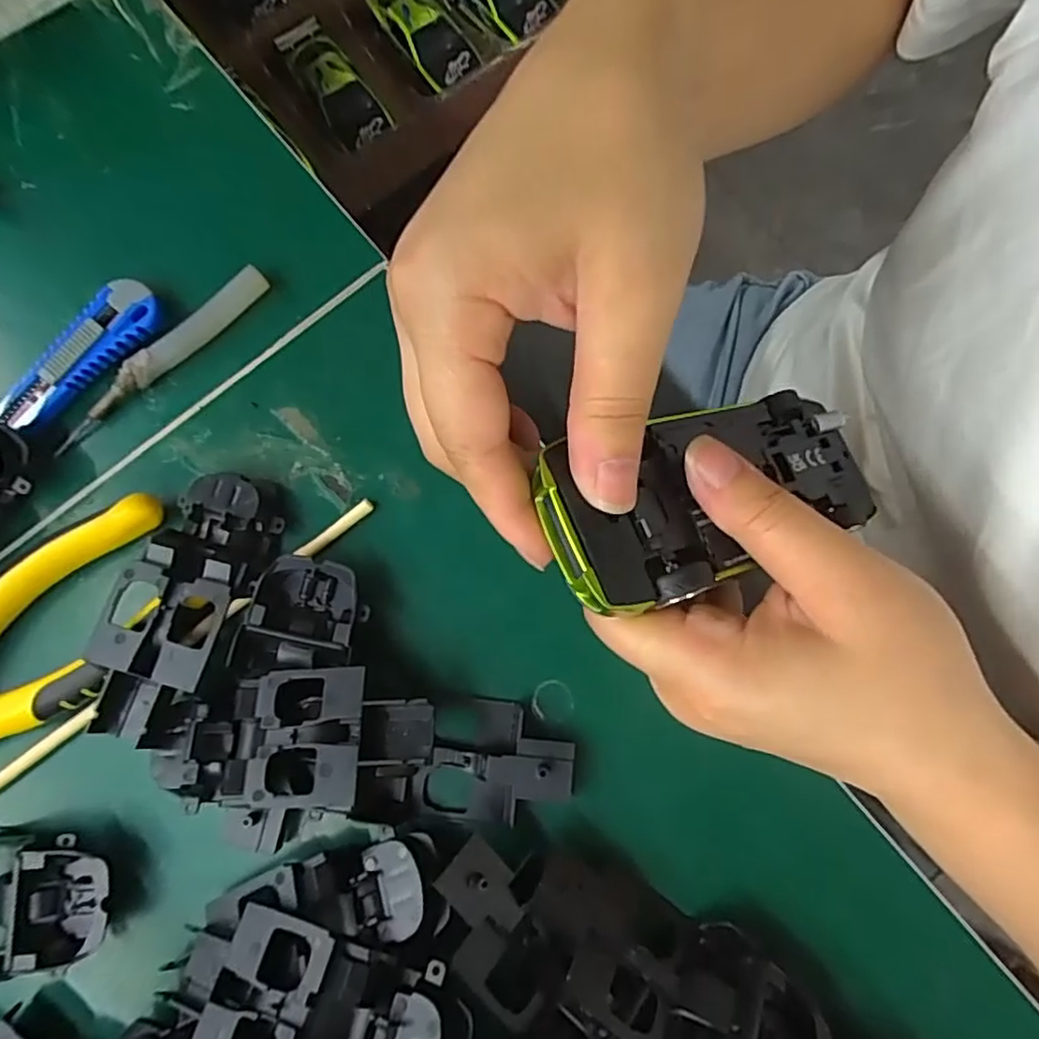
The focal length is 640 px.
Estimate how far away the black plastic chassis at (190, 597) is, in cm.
23.7
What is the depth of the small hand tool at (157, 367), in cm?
26.2
